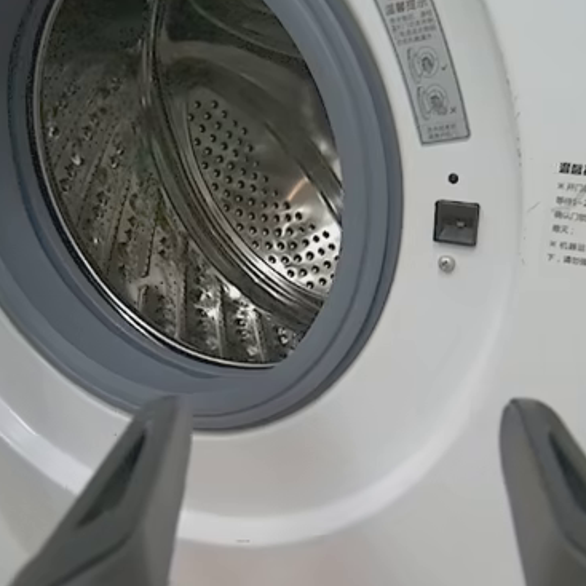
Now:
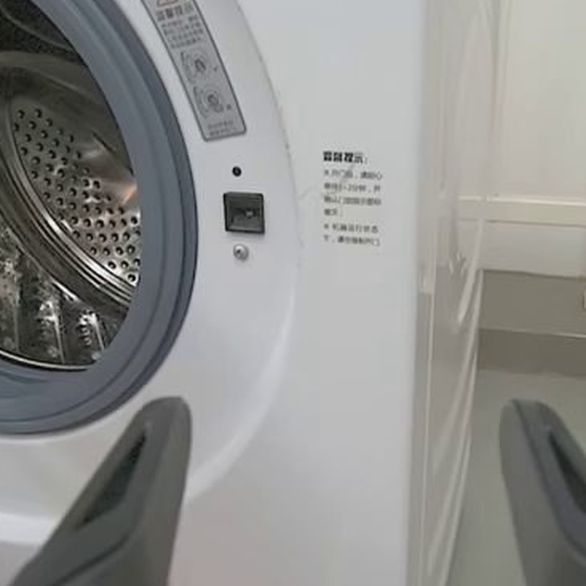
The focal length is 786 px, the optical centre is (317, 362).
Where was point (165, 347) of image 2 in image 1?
[352, 354]
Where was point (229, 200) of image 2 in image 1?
[440, 208]
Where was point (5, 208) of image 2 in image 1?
[175, 197]
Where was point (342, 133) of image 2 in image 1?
[582, 143]
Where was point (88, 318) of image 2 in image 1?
[246, 312]
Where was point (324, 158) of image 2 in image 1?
[561, 170]
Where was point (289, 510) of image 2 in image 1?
[467, 540]
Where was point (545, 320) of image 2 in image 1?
out of view
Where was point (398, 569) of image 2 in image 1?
out of view
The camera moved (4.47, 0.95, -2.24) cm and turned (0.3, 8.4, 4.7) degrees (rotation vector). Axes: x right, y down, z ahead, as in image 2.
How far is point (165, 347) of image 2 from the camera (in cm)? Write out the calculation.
In image 1: (352, 354)
Lens distortion: small
Corrected for the turn = (352, 354) rotated by (-0.3, -8.4, -4.7) degrees = (236, 360)
Parallax in x = 236 − 165 = 71 px
Pixels from centre = 236 − 317 = -81 px
Depth = (focal length × move right − pixels from centre × move ahead) / parallax = (786 × 4.47 − (-81) × (-2.24)) / 71 = (3513.42 − 181.44) / 71 = 3331.98 / 71 = 46.9 cm
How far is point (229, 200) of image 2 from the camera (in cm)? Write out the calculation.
In image 1: (440, 208)
Lens distortion: small
Corrected for the turn = (440, 208) rotated by (-0.3, -8.4, -4.7) degrees = (311, 209)
Parallax in x = 311 − 229 = 82 px
Pixels from centre = 311 − 317 = -6 px
Depth = (focal length × move right − pixels from centre × move ahead) / parallax = (786 × 4.47 − (-6) × (-2.24)) / 82 = (3513.42 − 13.44) / 82 = 3499.98 / 82 = 42.7 cm
